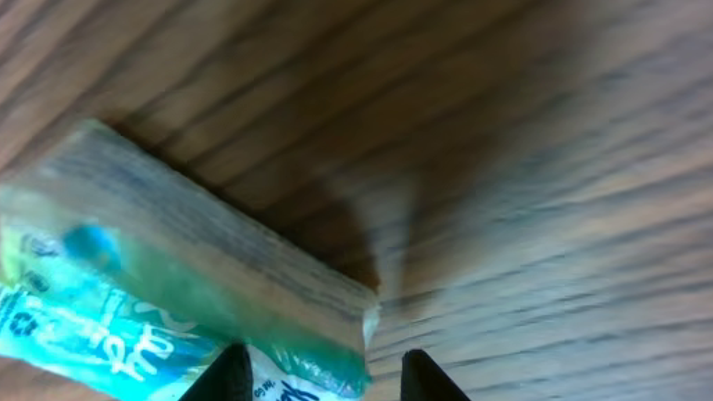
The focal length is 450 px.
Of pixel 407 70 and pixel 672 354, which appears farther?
pixel 672 354

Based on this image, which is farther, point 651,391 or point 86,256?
point 651,391

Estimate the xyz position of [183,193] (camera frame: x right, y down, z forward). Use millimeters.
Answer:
(-37, -1, 95)

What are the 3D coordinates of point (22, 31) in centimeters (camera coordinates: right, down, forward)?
(-6.7, -3.4, 8.7)

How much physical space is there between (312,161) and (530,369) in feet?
0.239

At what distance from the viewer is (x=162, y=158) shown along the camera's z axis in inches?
3.78

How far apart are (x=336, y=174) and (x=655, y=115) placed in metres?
0.059

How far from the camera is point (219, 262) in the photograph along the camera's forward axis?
0.092 meters

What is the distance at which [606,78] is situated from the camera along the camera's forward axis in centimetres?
8.0

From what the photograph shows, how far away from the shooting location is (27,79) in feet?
0.300

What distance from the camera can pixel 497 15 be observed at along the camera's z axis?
78 mm

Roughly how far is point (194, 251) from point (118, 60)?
4.1 centimetres

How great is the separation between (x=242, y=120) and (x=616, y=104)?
2.75 inches

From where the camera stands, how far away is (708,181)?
8.6 centimetres

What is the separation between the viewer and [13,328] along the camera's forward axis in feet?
0.308

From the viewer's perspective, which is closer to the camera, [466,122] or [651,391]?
[466,122]

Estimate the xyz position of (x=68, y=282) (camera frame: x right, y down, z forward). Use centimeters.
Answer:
(-5.8, 1.7, 8.8)

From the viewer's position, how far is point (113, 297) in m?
0.089

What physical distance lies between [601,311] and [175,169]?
0.323 ft

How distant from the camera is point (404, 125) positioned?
0.087 m

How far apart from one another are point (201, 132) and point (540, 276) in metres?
0.078
